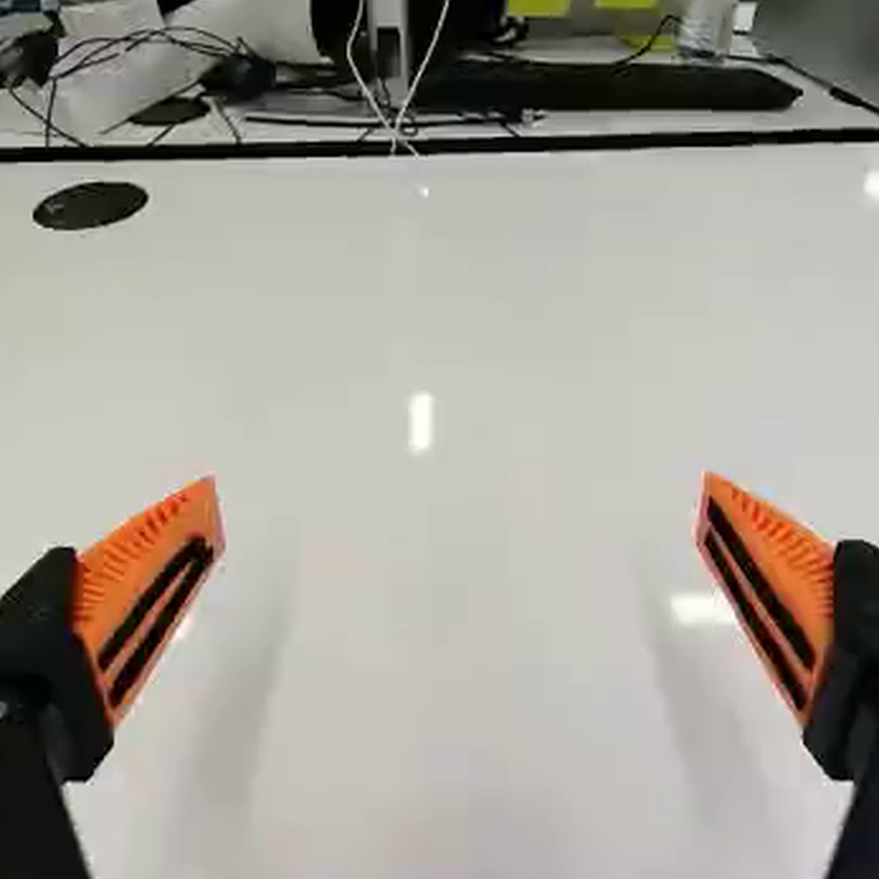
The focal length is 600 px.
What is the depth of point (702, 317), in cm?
40.1
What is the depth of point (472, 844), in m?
0.189
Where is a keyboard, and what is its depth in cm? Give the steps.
Pixel: (510, 87)
Endpoints: (419, 87), (794, 87)
Size in pixels = 794 - 419 = 375 px
Physical size ~ 42.9 cm
Distance from the camera = focal length * physical size / size in pixels = 600 * 42.9 / 375 = 68.6 cm
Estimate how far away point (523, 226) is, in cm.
49.5
